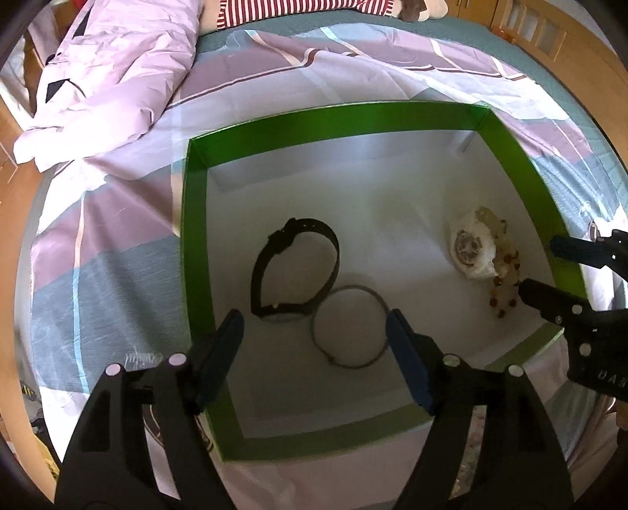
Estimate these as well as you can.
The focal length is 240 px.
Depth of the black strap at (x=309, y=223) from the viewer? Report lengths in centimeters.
It's 19.4 cm away.

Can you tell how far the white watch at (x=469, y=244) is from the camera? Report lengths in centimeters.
Somewhere near 15.8 cm.

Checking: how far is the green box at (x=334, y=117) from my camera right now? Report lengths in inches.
That's 6.4 in.

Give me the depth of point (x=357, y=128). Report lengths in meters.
Estimated at 0.175 m.

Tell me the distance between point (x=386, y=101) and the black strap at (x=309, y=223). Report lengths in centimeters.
Approximately 11.7 cm.

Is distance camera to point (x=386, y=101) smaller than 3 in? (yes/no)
no

